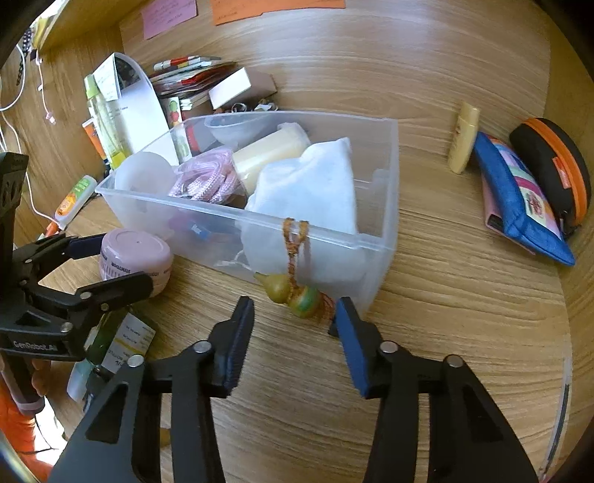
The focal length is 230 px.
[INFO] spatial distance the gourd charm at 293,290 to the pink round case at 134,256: 11.3 cm
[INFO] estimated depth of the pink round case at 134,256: 13.3 cm
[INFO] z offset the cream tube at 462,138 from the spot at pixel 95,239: 5.6 cm
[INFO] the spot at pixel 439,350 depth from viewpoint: 12.0 cm
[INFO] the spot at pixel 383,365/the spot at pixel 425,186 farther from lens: The spot at pixel 425,186
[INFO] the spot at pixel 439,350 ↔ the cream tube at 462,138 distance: 25.7 cm
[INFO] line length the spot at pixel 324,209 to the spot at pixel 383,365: 8.8 cm
